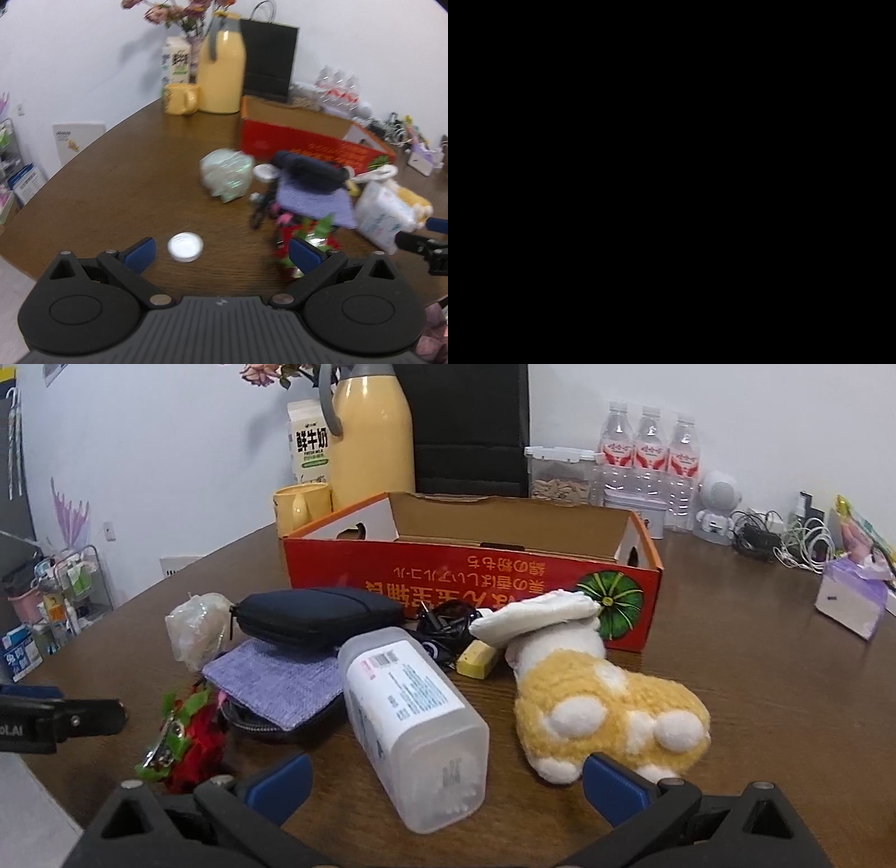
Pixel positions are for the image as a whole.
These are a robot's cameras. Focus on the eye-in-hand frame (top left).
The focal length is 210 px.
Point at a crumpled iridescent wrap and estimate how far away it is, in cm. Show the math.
Location: (227, 173)
Edges: (199, 170), (251, 180)
Apparent size = √((251 − 199)² + (180 − 170)²) = 53 px
Physical size ≈ 6.2 cm
Distance = focal length × physical size ÷ apparent size = 210 × 6.2 ÷ 53 = 24.6 cm
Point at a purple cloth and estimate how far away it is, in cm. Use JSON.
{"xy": [313, 204], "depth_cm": 22.0}
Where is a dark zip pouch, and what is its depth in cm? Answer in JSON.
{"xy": [309, 170], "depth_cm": 21.2}
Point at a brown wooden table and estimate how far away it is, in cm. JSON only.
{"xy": [120, 179], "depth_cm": 27.8}
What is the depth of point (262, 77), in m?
0.634
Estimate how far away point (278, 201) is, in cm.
21.6
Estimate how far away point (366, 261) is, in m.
0.076
